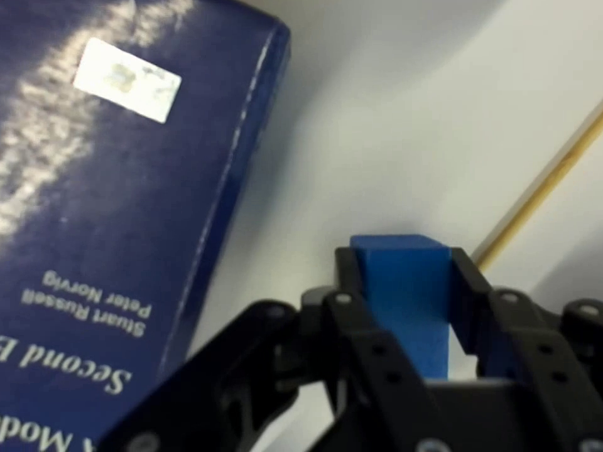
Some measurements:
Find the real distance, not the image one, between the surface at 7,274 and the block at pixel 409,307. Answer in centimeters.

12.5

In this image, is the block at pixel 409,307 over 20 centimetres away from the camera? Reply YES or NO.

NO

Which has the lower depth value, the surface at 383,59 or the surface at 17,279?

surface at 17,279

Give me the depth of the surface at 496,112. Answer in centimeters.

18.7

